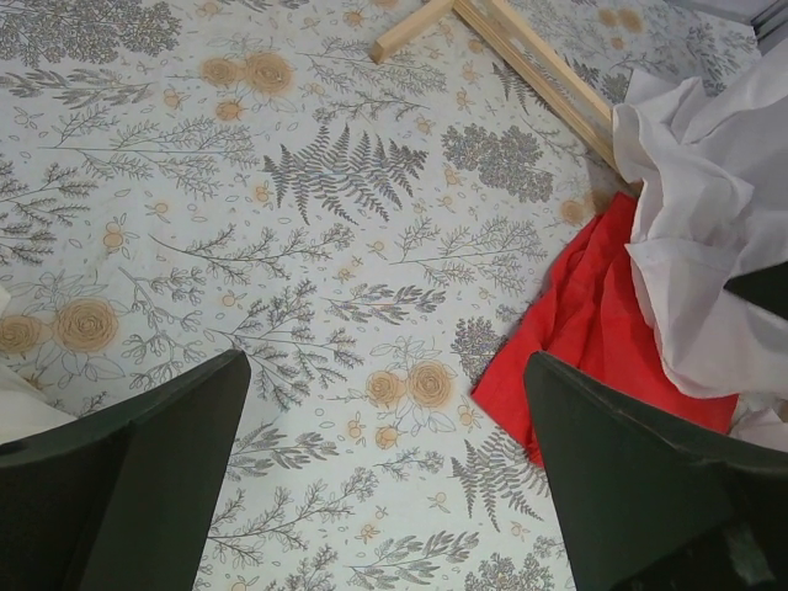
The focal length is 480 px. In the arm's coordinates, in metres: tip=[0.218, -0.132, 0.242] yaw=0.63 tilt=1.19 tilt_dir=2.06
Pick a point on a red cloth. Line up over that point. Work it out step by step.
Red cloth: pixel (586, 320)
Spot straight below the gripper: (284, 410)
Offset right in the picture ≈ 0.268 m
Offset up in the picture ≈ 0.086 m
Picture right, in the arm's axes = (cos(yaw), sin(yaw)) = (cos(0.63), sin(0.63)) = (0.808, 0.589)
Picture up, in the arm's axes = (-sin(yaw), cos(yaw)) = (-0.589, 0.808)
Move = offset right · picture right + offset up · picture up = 0.268 · (0.808, 0.589) + 0.086 · (-0.589, 0.808) = (0.166, 0.227) m
New position = tip + move = (0.218, -0.132) + (0.166, 0.227) = (0.384, 0.095) m
Distance to move = √(0.166² + 0.227²) = 0.281 m
Lined up already (within 0.02 m)? 0.281 ≥ 0.02, so no
